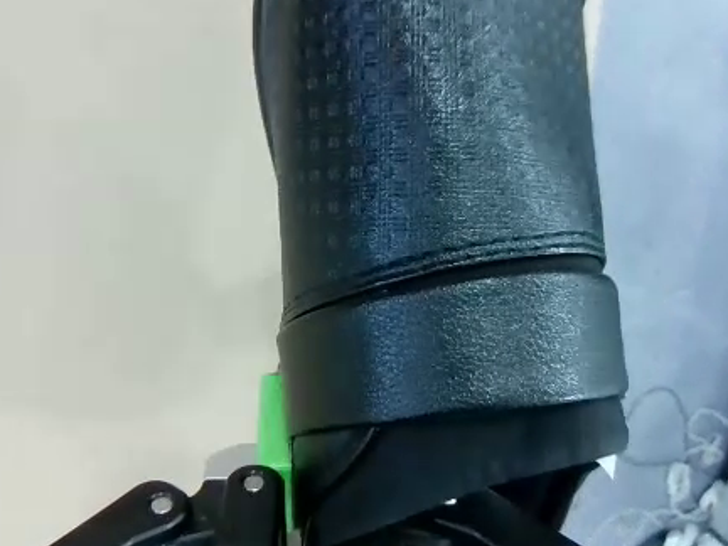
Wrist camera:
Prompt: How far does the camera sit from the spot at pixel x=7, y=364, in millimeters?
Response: approx. 254 mm

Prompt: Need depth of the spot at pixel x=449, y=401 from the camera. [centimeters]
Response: approx. 9.0 cm

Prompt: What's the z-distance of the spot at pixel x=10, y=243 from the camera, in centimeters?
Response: approx. 24.0 cm

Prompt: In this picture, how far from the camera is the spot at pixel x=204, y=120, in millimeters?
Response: approx. 247 mm

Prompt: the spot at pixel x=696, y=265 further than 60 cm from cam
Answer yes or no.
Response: yes

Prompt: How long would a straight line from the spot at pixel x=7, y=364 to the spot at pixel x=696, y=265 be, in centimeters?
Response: approx. 161.0 cm

